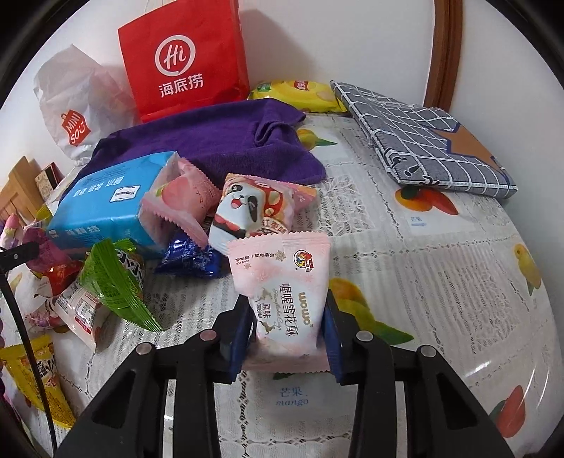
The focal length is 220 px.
Query: is the point at (156, 391) nearer to camera compared to the point at (139, 324)
Return a boolean.
Result: True
Query: Estimate depth: the point at (231, 299). Give it in metres.
Result: The camera is 0.136 m from the point at (231, 299).
Query: Tell me: the point at (389, 328) or the point at (381, 143), which is nearer the camera?
Result: It's the point at (389, 328).
Query: Please tell me the depth of the point at (141, 244) as seen from the camera. Give it in metres.
Result: About 0.136 m from the camera.
Query: The point at (332, 261) closer than 0.3 m to the lens? Return a boolean.
Result: True
